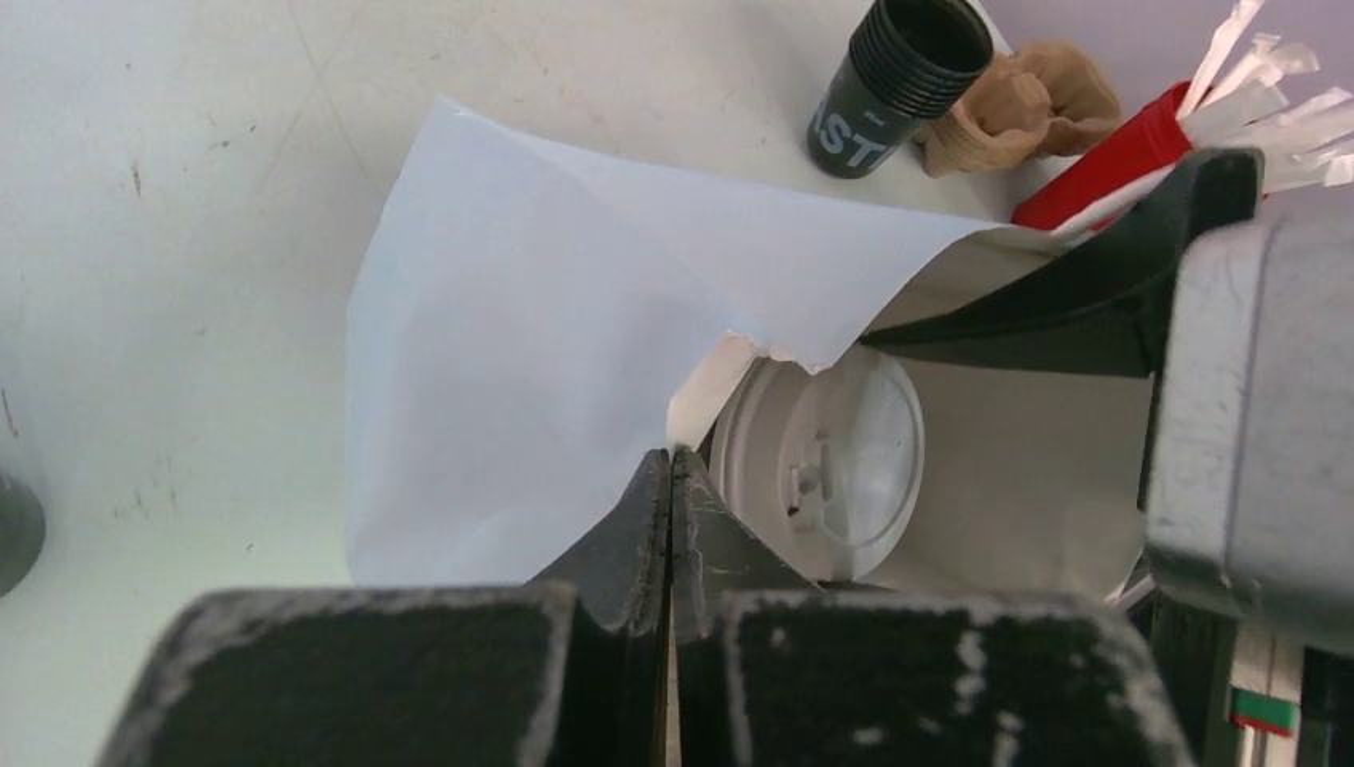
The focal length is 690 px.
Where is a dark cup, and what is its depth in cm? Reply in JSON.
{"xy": [899, 91], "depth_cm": 46.4}
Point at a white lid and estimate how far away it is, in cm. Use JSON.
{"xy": [815, 456], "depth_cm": 21.6}
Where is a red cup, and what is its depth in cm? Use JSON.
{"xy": [1144, 147], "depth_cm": 50.1}
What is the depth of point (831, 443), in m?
0.222
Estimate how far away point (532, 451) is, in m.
0.188
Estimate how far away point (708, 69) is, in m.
0.561
